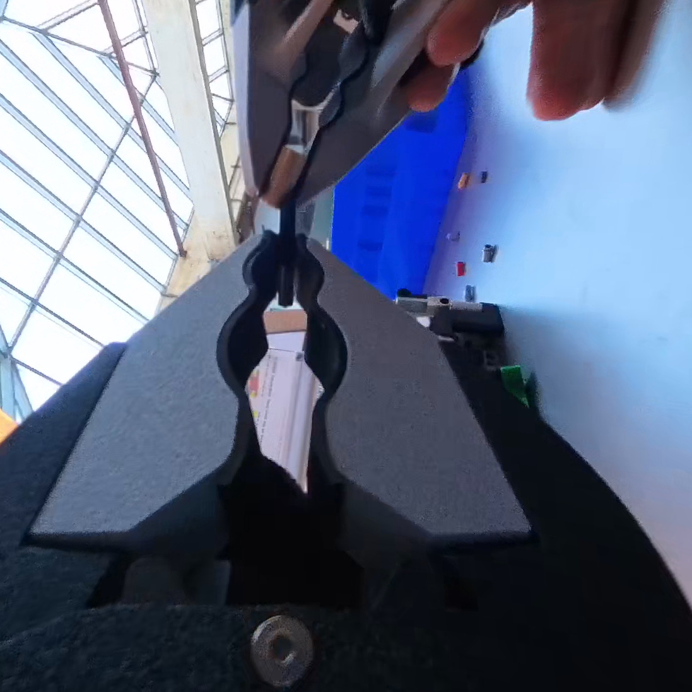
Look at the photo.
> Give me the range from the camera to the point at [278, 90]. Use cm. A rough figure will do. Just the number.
14
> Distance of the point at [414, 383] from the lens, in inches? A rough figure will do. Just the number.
4
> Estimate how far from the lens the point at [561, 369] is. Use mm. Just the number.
199
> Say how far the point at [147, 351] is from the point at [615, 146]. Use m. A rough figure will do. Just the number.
0.16
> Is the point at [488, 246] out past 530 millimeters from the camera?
no
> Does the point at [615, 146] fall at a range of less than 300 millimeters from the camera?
yes
